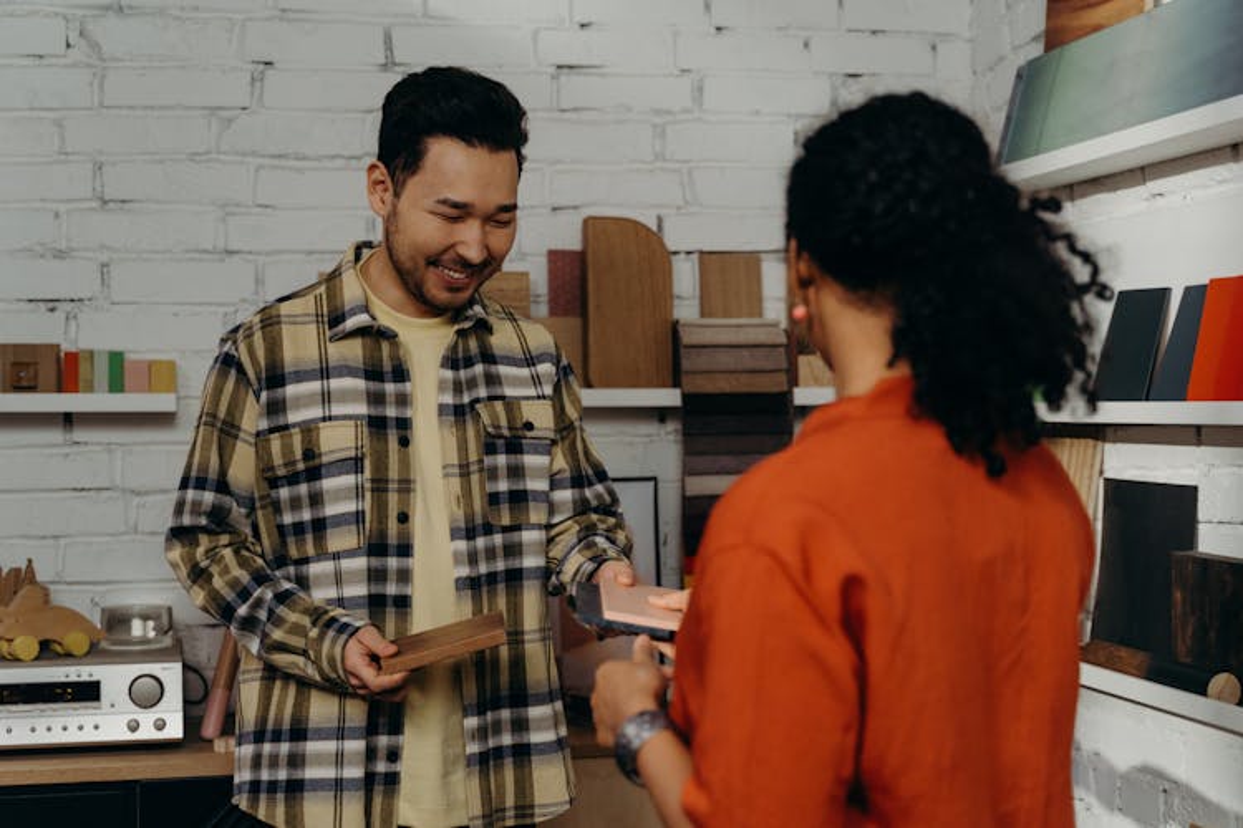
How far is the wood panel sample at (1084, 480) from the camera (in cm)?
216.2
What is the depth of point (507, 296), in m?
2.490
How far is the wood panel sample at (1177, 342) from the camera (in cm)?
189.3
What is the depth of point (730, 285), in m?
2.633
